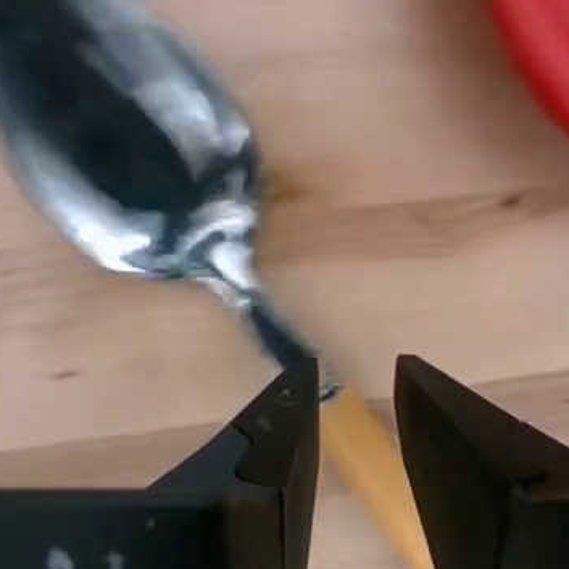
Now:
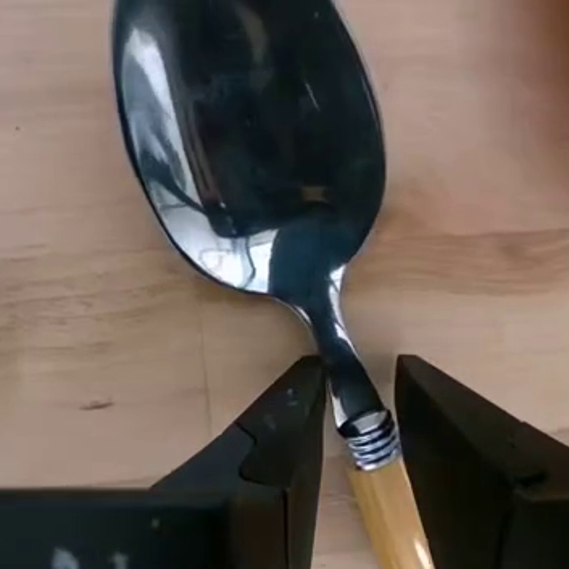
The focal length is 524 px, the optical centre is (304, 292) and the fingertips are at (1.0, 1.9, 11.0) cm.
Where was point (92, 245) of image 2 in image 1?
[45, 237]
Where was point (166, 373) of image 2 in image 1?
[122, 344]
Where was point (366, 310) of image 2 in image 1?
[290, 277]
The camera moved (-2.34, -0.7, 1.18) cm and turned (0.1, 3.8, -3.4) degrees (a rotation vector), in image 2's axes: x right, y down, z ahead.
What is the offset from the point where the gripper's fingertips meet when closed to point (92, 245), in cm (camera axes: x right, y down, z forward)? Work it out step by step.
Same point in image 1: (45, 237)
Lens distortion: small
Corrected for the turn = (45, 237) rotated by (-0.1, -3.8, 3.4) degrees = (4, 219)
Parallax in x = 4 - 92 = -88 px
Pixels from centre = 4 - 304 = -300 px
Depth = (focal length * move right - pixels from centre * move ahead) / parallax = (524 * (-2.34) - (-300) * 1.18) / (-88) = (-1226.16 - (-354)) / (-88) = -872.16 / (-88) = 9.9 cm
Right of the camera = (x - centre x) * depth / focal length = (92 - 304) * 9.9 / 524 = -4.0 cm
Down from the camera = (y - centre y) * depth / focal length = (245 - 292) * 9.9 / 524 = -0.9 cm
Offset = (right, down, depth) - fingertips = (-4.0, -0.9, 9.9) - (1.0, 1.9, 11.0) = (-5.0, -2.8, -1.1) cm
If I closed now, would that point be between the fingertips? no
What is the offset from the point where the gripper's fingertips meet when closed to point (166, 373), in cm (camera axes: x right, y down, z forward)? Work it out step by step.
Same point in image 1: (122, 344)
Lens distortion: small
Corrected for the turn = (122, 344) rotated by (-0.1, -3.8, 3.4) degrees = (79, 334)
Parallax in x = 79 - 166 = -87 px
Pixels from centre = 79 - 304 = -225 px
Depth = (focal length * move right - pixels from centre * move ahead) / parallax = (524 * (-2.34) - (-225) * 1.18) / (-87) = (-1226.16 - (-265.5)) / (-87) = -960.66 / (-87) = 11.0 cm
Right of the camera = (x - centre x) * depth / focal length = (166 - 304) * 11.0 / 524 = -2.9 cm
Down from the camera = (y - centre y) * depth / focal length = (373 - 292) * 11.0 / 524 = 1.7 cm
Offset = (right, down, depth) - fingertips = (-2.9, 1.7, 11.0) - (1.0, 1.9, 11.0) = (-3.9, -0.2, 0.0) cm
If I closed now, would that point be between the fingertips? maybe
